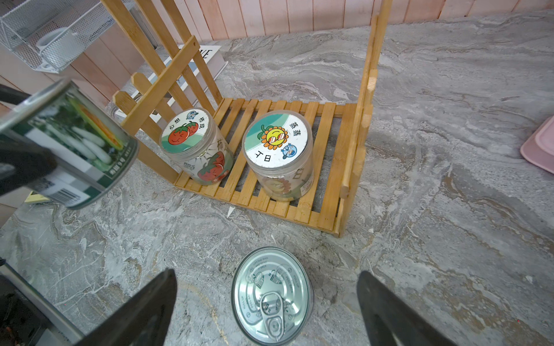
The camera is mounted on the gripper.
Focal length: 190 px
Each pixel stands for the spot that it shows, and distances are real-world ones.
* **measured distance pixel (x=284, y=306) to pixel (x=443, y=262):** 0.192 m
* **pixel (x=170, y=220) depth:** 0.340 m
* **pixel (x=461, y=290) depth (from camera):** 0.205 m
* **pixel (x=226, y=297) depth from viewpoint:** 0.259 m
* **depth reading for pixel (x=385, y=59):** 0.389 m
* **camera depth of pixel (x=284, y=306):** 0.170 m
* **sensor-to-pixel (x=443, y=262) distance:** 0.219 m
